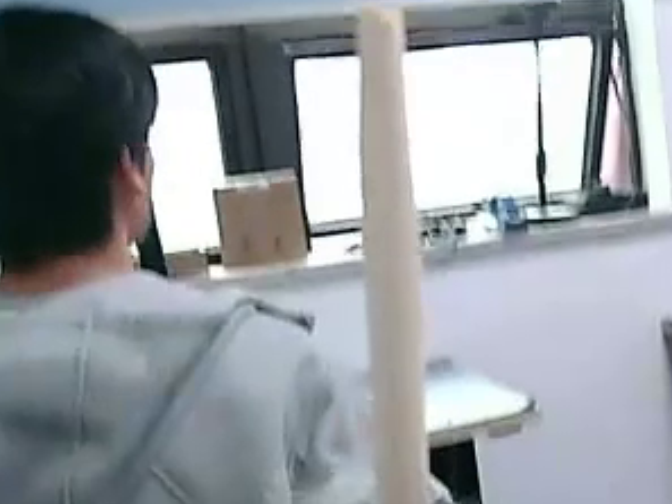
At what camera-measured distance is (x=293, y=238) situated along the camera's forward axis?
2322 millimetres

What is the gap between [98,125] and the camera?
866 millimetres

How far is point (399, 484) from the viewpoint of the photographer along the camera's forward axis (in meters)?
0.12

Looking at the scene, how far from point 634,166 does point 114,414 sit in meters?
2.23

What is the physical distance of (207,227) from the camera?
2426 mm

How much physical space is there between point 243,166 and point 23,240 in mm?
1571

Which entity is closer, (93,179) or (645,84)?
(93,179)

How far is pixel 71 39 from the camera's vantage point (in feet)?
2.87

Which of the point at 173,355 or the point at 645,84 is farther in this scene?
the point at 645,84

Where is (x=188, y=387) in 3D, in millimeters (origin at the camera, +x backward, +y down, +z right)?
(-770, 101, -109)

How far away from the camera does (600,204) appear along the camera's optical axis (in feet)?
8.91

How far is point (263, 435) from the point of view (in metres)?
0.76

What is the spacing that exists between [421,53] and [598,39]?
47.5 centimetres

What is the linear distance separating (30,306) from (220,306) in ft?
0.48

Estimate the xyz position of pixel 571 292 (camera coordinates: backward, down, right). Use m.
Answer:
(-2.613, 0.104, 0.607)

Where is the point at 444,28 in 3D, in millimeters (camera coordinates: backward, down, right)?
(-2586, -557, 272)

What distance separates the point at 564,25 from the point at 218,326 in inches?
81.81

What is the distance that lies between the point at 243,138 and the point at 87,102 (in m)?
1.57

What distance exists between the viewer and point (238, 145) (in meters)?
2.43

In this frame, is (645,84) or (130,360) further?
(645,84)

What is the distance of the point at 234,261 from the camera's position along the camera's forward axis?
2307 mm
